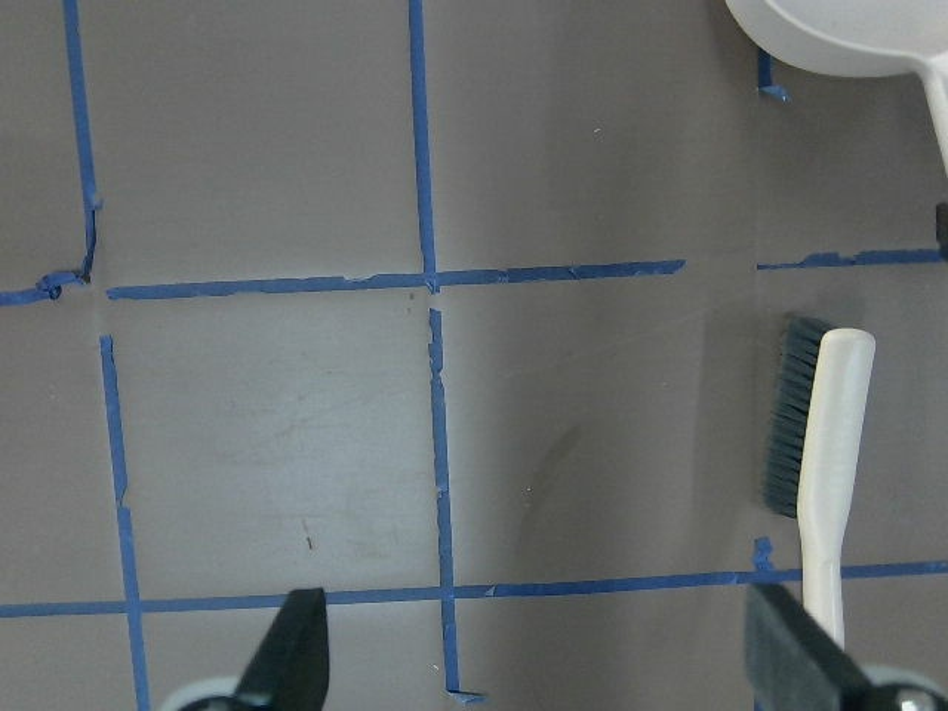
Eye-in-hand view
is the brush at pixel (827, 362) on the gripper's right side yep
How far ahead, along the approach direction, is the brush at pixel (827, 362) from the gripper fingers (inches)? Close to 11.7 in.
